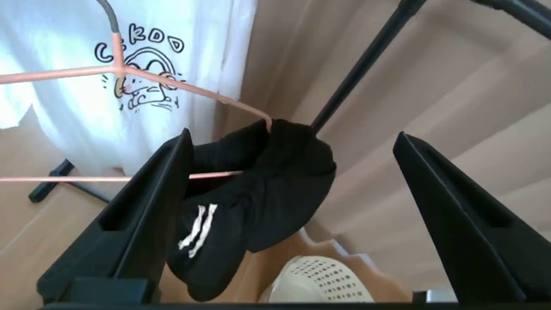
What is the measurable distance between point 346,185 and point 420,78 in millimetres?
450

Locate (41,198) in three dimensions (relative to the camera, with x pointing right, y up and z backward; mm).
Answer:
(-892, -184, -1073)

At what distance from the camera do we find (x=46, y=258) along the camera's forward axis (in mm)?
985

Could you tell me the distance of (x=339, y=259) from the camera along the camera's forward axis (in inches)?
53.52

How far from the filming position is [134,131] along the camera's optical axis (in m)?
0.732

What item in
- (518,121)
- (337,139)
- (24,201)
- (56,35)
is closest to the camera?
(56,35)

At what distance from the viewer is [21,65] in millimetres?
422

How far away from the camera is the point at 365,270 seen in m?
1.378

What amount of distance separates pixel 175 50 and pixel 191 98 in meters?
0.138

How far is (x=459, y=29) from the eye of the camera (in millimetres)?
487

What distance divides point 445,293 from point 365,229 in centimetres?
53.4

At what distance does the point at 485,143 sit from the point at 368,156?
27.2 cm

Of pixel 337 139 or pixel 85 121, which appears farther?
pixel 337 139

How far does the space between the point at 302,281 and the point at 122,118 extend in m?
0.988

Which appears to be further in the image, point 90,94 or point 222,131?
point 222,131

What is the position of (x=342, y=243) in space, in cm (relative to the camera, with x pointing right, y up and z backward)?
(32.5, -42.3, -128.3)

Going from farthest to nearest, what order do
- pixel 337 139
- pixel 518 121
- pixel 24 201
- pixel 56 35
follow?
pixel 24 201 → pixel 337 139 → pixel 518 121 → pixel 56 35

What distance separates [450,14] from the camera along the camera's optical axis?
1.561ft

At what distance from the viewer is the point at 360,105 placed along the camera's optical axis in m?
0.694

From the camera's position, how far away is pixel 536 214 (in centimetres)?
70.7

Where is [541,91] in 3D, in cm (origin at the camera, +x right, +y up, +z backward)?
(48.5, 10.7, -49.6)

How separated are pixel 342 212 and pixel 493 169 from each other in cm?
52.9

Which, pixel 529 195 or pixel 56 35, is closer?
pixel 56 35
